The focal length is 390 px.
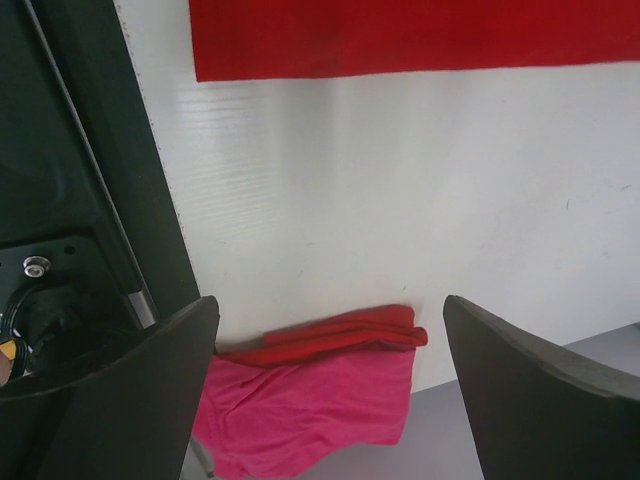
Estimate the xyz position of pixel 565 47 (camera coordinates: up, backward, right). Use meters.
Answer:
(0.133, -0.260, 0.165)

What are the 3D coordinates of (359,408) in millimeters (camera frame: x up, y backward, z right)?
(-173, -411, 41)

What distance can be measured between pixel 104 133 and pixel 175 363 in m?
0.16

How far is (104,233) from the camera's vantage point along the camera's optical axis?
0.24m

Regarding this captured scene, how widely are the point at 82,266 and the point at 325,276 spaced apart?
0.18 m

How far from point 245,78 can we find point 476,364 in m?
0.18

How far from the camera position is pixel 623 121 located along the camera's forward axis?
32.6 centimetres

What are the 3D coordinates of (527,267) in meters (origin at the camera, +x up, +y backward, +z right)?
(-0.025, -0.425, 0.226)

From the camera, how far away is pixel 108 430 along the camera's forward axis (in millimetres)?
81

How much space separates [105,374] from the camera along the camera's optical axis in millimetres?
79

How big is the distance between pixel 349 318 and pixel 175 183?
0.683ft

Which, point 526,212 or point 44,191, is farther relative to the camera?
point 526,212

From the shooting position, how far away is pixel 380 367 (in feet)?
1.25

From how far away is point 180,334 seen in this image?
0.12 meters

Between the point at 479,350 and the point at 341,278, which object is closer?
the point at 479,350

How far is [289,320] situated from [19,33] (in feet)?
0.89

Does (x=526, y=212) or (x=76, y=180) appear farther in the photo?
(x=526, y=212)

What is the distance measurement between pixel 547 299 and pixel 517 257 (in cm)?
13.1

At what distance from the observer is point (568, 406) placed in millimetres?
70

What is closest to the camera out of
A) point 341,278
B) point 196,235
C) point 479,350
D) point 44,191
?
point 479,350

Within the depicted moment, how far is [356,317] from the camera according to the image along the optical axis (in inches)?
14.77

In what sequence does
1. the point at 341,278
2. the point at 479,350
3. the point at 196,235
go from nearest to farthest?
the point at 479,350 → the point at 196,235 → the point at 341,278

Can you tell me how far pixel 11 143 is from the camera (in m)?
0.20
